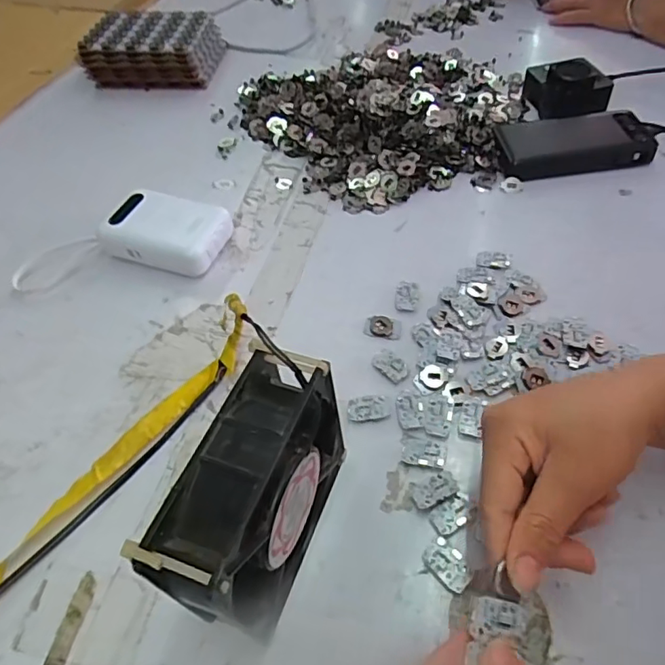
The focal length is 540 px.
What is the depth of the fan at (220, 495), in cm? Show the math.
Endpoints: (328, 363), (170, 596)
Physical span ≈ 15.3 cm
Apparent span = √((328 − 170)² + (596 − 363)²) = 282 px
Depth = focal length × physical span ÷ apparent span = 540 × 15.3 ÷ 282 = 29.3 cm
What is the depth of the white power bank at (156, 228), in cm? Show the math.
Endpoints: (105, 218), (223, 247)
Physical span ≈ 11.0 cm
Apparent span = √((223 − 105)² + (247 − 218)²) = 122 px
Depth = focal length × physical span ÷ apparent span = 540 × 11.0 ÷ 122 = 48.7 cm
